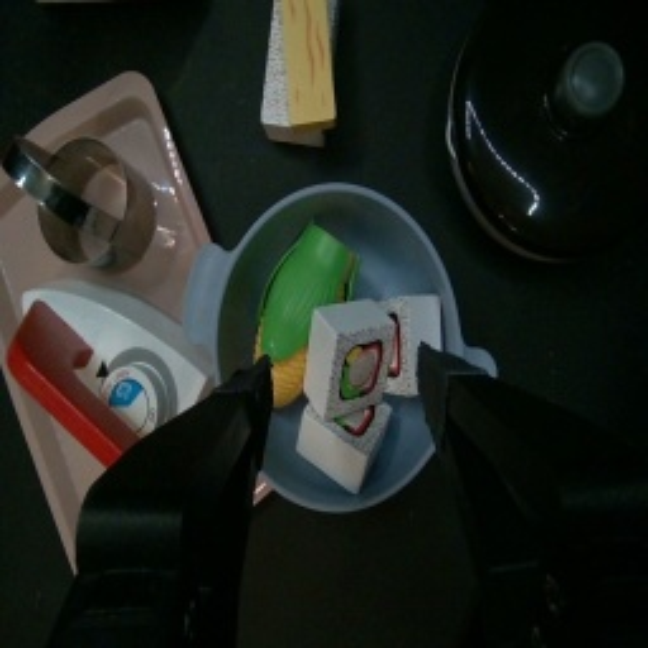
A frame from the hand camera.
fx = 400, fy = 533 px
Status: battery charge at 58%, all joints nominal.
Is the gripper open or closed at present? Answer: The gripper is open.
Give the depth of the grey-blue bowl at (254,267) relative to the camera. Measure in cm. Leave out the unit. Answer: 24.1
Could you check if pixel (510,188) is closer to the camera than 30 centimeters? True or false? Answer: true
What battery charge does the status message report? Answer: The reported battery charge is 58%.
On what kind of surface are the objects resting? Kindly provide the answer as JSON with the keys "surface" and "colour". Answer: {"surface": "flat surface", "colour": "black"}
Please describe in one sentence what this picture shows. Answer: The picture shows a robotic gripper positioned over a grey-blue bowl of toy food, including toy corn and sushi-like blocks, with a pink tray holding a toy iron and a metal ring on the left and a shiny black lid on the right.
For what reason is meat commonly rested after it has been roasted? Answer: Meat is rested so that it retains more of its juices when it is carved.
